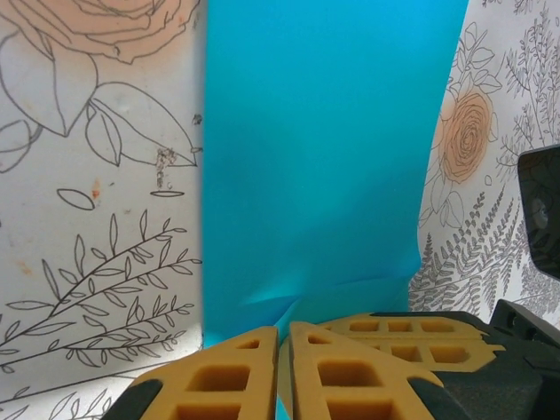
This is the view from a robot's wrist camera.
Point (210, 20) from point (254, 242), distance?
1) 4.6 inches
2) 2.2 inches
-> 2
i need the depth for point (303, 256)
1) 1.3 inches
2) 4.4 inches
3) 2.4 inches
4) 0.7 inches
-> 2
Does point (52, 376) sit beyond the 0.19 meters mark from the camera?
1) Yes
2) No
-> 2
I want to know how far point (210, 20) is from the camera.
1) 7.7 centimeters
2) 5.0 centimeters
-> 1
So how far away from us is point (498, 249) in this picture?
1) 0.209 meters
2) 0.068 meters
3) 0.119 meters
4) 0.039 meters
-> 1
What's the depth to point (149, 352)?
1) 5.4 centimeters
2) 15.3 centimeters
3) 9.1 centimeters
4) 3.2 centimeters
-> 3
